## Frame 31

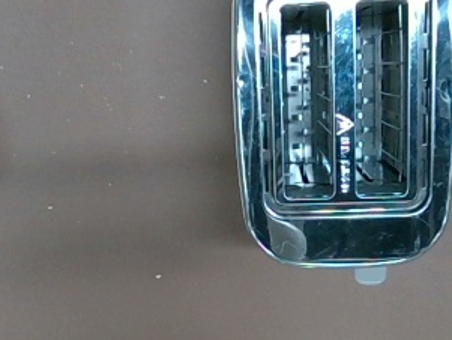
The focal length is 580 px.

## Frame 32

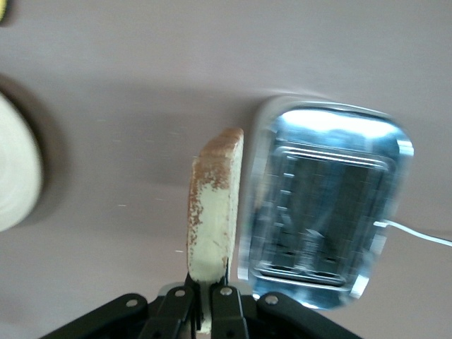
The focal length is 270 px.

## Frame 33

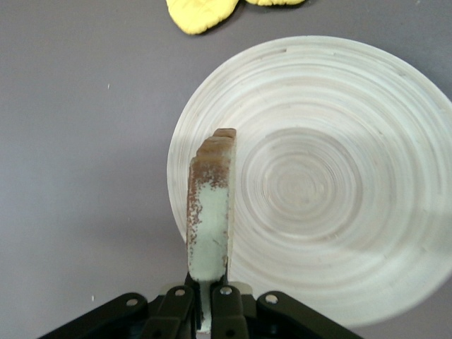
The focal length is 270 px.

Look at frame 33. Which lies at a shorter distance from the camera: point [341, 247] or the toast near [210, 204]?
The toast near [210, 204]
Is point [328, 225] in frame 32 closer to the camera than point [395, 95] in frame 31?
Yes
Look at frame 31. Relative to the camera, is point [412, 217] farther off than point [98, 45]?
No
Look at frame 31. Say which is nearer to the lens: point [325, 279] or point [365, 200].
Point [365, 200]
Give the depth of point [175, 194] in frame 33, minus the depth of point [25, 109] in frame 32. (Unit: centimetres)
-11.0 centimeters
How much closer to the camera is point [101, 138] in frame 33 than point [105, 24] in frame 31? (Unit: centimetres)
18.4 centimeters
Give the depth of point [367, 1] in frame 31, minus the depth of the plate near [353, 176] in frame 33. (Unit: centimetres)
12.7 centimeters
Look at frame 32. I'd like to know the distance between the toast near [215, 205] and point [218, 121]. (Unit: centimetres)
Approximately 34.9 centimeters
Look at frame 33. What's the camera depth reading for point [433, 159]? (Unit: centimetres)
Approximately 22.9 centimeters
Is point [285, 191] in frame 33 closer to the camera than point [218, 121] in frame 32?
Yes
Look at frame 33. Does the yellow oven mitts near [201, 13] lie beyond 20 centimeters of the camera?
Yes
